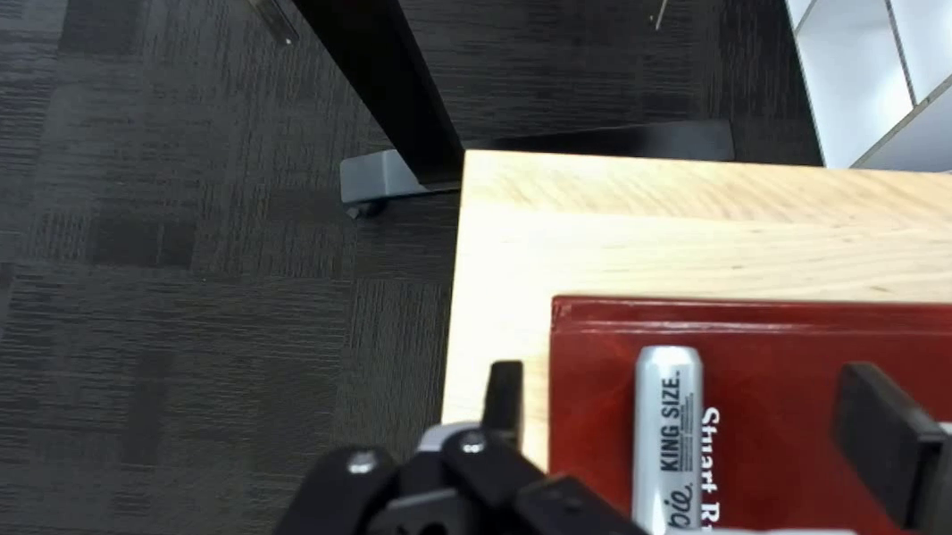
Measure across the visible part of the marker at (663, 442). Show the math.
Physical size ≈ 2.0 cm
Endpoints: (634, 442), (700, 442)
Apparent size = 700 - 634 = 66 px
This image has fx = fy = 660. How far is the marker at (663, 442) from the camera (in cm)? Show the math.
Distance = focal length · physical size / apparent size = 660 · 2.0 / 66 = 20.0 cm
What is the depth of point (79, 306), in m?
1.14
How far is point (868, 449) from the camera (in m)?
0.14
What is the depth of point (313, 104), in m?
1.19
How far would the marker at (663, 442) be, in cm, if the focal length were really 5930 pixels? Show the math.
Distance = focal length · physical size / apparent size = 5930 · 2.0 / 66 = 179.7 cm
